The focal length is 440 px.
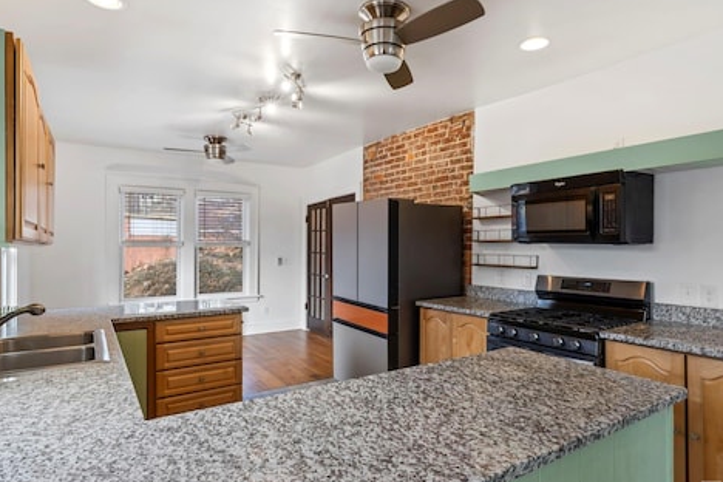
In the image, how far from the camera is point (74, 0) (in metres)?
2.10

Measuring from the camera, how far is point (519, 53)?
2638 mm

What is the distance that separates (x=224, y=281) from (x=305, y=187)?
1802 mm

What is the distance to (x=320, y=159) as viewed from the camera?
6.11m

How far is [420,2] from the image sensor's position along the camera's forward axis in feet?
6.83

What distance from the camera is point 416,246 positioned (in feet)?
11.7

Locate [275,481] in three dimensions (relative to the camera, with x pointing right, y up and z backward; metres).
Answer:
(-0.15, -0.43, -0.79)

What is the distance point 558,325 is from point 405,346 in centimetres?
131

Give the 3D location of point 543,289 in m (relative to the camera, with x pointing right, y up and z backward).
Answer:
(1.32, -0.35, -3.20)

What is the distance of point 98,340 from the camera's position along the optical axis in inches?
83.7

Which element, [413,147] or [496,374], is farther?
[413,147]

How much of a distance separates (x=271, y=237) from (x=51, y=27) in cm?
429

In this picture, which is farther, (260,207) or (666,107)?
(260,207)

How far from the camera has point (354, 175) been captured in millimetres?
5471

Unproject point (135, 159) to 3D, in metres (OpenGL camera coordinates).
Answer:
(-2.78, 1.00, -5.50)

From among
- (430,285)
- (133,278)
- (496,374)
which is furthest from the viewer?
(133,278)

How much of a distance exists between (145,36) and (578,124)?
2762 millimetres

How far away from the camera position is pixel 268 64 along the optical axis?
9.22 feet

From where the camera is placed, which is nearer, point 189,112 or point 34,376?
point 34,376

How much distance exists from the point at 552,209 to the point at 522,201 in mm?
224

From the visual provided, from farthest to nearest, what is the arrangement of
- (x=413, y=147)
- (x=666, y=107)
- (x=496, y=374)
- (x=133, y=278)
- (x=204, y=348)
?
1. (x=133, y=278)
2. (x=413, y=147)
3. (x=204, y=348)
4. (x=666, y=107)
5. (x=496, y=374)

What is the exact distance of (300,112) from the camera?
12.8ft

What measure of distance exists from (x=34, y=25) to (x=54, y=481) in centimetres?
245
